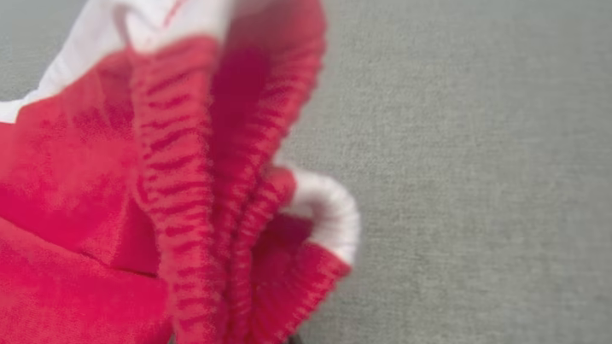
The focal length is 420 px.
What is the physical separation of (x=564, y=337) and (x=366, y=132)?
0.08 meters

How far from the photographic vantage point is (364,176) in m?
0.14

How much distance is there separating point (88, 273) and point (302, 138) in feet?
0.29

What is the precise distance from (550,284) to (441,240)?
0.088 feet

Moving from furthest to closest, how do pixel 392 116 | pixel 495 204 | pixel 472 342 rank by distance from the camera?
pixel 392 116 → pixel 495 204 → pixel 472 342

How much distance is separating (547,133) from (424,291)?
65 millimetres

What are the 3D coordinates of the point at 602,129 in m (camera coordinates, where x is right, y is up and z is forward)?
(0.085, 0.011, 0.140)

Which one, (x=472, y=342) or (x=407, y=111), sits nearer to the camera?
(x=472, y=342)

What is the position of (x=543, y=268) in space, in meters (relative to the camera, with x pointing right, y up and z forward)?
(0.059, -0.024, 0.113)

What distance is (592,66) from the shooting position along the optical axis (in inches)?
6.27

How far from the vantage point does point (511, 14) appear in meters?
0.19

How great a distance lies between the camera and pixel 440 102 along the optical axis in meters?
0.16

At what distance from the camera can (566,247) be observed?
0.379 feet

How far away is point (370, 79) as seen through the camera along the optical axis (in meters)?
0.17

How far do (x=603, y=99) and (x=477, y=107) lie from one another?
3.5 cm

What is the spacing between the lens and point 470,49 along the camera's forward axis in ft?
0.58

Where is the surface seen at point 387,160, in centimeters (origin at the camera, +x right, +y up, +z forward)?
(2.5, 0.3, 14.4)

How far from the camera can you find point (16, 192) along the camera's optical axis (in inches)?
5.42

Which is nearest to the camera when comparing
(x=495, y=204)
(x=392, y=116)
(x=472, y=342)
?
(x=472, y=342)

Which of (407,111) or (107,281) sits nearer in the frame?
(107,281)

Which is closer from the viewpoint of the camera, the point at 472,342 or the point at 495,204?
the point at 472,342

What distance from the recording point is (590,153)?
0.14 meters

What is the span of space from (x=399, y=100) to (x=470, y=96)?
2.3 centimetres
